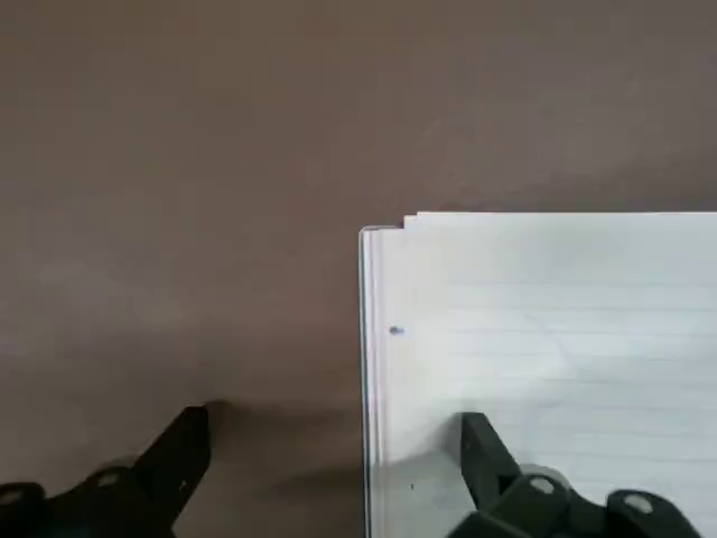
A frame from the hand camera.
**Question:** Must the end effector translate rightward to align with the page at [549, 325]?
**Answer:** yes

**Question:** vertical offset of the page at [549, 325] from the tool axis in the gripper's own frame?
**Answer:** 1.4 inches up

